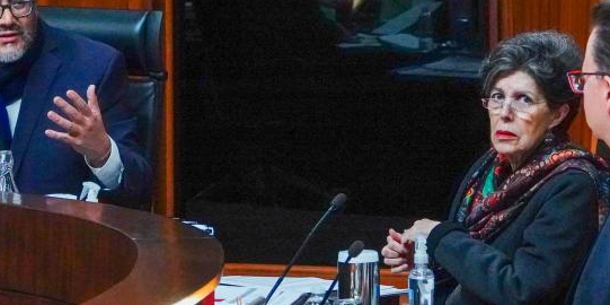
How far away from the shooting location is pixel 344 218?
412 inches

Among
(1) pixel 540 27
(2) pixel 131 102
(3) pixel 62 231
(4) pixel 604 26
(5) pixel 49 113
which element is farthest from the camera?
(1) pixel 540 27

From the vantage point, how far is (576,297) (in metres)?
4.27

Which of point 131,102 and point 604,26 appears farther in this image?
point 131,102

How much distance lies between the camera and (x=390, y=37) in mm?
10030

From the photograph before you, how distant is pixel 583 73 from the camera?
426 cm

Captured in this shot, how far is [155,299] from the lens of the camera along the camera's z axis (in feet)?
12.7

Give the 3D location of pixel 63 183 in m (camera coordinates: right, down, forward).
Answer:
(-0.60, 0.08, 7.30)

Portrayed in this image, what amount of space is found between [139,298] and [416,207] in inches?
255

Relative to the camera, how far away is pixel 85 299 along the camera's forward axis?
207 inches

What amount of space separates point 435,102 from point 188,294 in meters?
6.09

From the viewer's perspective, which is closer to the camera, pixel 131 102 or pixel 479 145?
pixel 131 102

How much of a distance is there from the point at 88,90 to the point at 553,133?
1.36 meters

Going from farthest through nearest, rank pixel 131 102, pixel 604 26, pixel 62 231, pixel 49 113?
pixel 131 102 > pixel 49 113 > pixel 62 231 > pixel 604 26

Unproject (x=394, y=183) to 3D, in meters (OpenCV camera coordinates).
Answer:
(0.31, 0.11, 10.34)

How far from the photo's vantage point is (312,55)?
10.1 meters

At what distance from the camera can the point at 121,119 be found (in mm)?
7499

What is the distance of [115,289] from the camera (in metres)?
4.04

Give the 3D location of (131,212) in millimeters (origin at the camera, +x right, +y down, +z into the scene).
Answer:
(-340, 118, 5734)

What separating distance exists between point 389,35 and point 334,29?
194 millimetres

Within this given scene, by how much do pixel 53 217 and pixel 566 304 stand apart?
1.34m

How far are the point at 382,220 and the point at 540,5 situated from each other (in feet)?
3.59

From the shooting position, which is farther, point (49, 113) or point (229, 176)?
point (229, 176)
